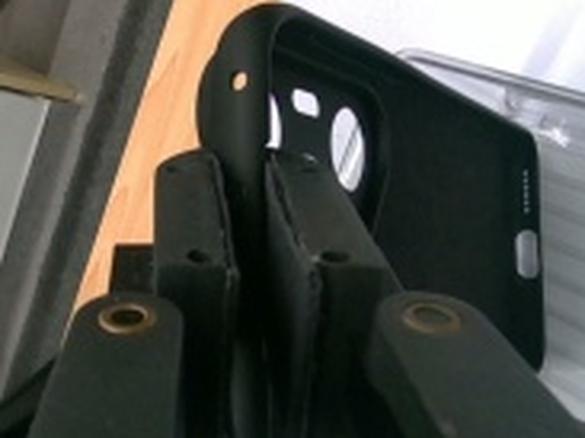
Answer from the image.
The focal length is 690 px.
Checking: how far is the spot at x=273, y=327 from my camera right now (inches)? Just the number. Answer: 3.6
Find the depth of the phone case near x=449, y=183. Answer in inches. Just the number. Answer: 7.9
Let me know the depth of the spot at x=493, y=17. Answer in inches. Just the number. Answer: 10.3
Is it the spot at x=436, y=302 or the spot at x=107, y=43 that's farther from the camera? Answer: spot at x=107, y=43
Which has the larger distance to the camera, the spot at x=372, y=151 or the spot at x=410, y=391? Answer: spot at x=372, y=151
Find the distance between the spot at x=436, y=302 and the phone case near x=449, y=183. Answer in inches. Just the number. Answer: 4.9
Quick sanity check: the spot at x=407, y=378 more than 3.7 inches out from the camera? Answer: nope
